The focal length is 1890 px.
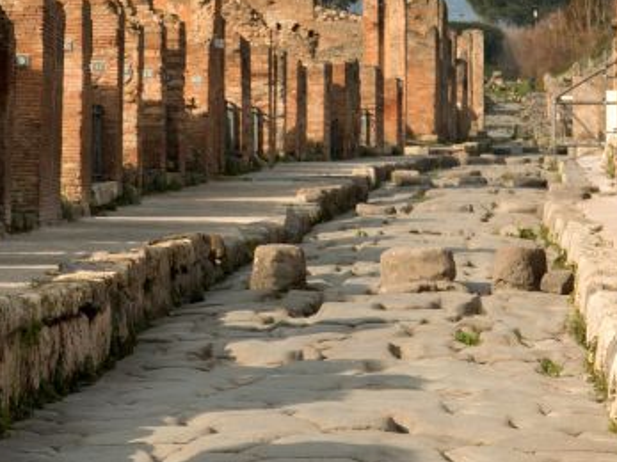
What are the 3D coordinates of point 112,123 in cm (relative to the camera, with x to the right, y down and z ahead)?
(-275, -151, 2650)

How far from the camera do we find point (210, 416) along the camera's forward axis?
9276 millimetres

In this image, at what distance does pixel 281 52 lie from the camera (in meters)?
47.2

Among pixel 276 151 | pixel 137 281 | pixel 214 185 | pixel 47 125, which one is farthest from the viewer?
pixel 276 151

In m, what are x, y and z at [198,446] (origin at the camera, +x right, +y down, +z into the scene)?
(-0.49, 0.95, 8.41)

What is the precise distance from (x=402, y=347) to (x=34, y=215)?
9.06 metres

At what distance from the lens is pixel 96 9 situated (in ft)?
88.7

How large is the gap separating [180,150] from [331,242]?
11.5 metres

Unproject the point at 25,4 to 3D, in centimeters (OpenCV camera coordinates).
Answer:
(-315, -252, 2086)

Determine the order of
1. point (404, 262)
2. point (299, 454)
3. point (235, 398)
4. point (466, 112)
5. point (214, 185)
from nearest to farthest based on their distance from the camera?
point (299, 454) → point (235, 398) → point (404, 262) → point (214, 185) → point (466, 112)

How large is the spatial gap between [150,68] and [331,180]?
3.65 metres

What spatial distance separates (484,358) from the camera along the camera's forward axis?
11911 millimetres

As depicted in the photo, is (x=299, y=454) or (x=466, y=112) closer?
(x=299, y=454)

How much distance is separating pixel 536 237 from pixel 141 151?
8744 mm

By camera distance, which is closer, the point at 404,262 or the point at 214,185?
the point at 404,262

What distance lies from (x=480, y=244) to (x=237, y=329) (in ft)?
26.9

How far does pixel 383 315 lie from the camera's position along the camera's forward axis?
13.9m

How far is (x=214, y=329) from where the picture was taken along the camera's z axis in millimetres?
13118

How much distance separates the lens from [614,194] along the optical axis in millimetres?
30112

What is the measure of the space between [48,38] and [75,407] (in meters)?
12.0

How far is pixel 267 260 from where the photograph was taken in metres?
15.5

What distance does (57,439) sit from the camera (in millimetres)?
8771

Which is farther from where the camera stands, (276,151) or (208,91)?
(276,151)
